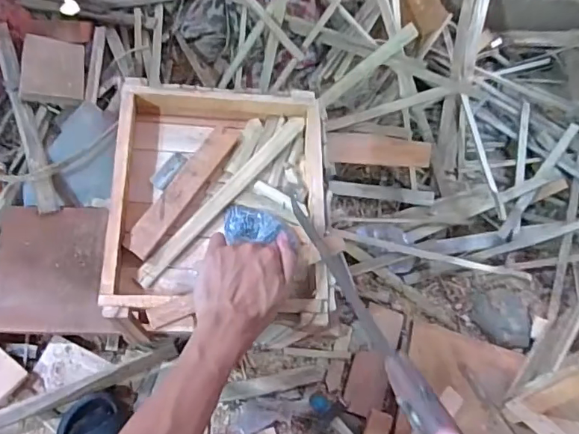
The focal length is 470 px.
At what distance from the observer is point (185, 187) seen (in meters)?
0.525

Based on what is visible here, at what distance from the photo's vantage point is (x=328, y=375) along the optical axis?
0.747 metres

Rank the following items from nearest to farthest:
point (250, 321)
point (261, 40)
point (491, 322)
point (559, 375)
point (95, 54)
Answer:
point (250, 321)
point (559, 375)
point (491, 322)
point (95, 54)
point (261, 40)

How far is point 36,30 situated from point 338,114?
58.7cm

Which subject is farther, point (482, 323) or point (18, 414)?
point (482, 323)

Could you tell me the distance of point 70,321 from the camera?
2.374ft

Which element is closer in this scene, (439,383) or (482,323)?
(439,383)

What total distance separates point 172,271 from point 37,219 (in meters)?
0.351

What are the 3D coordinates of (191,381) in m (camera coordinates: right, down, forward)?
(-0.076, 0.124, 0.352)

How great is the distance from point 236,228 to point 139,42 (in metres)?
0.555

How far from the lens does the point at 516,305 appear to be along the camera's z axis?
0.827m

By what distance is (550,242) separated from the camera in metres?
0.896

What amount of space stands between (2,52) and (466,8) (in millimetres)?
842

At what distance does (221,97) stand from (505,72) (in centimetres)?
76.8

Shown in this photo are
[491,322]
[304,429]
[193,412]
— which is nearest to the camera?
[193,412]

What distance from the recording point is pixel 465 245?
0.873 m

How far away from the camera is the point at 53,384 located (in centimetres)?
67.6

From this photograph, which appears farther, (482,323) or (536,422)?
(482,323)

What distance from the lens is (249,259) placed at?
0.447 metres

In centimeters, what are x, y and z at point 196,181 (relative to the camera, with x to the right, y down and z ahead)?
(-10.9, -4.0, 53.1)

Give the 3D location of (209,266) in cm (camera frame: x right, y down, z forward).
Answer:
(-7.9, 4.8, 44.9)

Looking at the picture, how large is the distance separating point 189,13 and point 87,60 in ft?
0.733

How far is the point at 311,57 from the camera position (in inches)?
37.36
